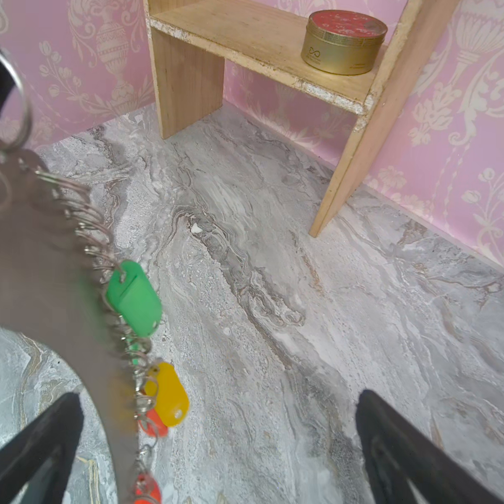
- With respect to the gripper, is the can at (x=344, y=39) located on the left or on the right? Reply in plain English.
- To reach the can at (x=344, y=39), the hand has to go right.
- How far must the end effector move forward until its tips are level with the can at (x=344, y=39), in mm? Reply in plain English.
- Measured along the approach axis, the fingertips are short of the can at (x=344, y=39) by 341 mm.
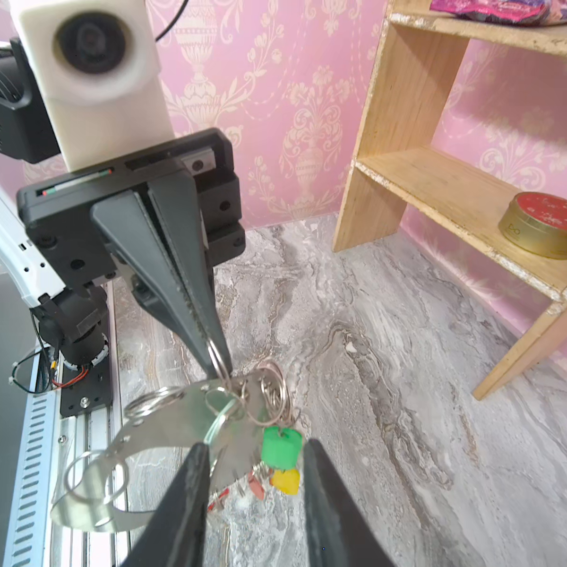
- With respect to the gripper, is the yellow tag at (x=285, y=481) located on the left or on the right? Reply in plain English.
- To reach the yellow tag at (x=285, y=481), the hand has to go right.
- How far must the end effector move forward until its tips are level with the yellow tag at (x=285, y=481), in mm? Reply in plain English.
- Measured along the approach axis, the fingertips are short of the yellow tag at (x=285, y=481) by 126 mm.
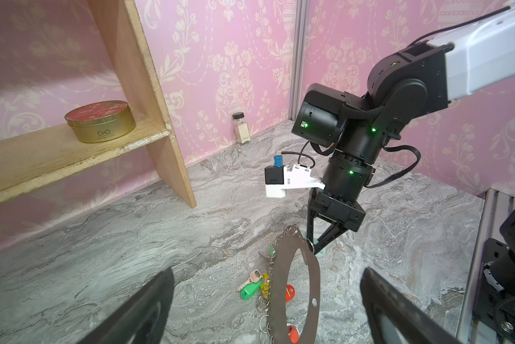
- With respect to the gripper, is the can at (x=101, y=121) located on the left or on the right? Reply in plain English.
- To reach the can at (x=101, y=121), the hand has to go left.
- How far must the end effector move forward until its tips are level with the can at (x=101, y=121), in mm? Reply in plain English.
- Measured along the approach axis, the fingertips are short of the can at (x=101, y=121) by 276 mm.
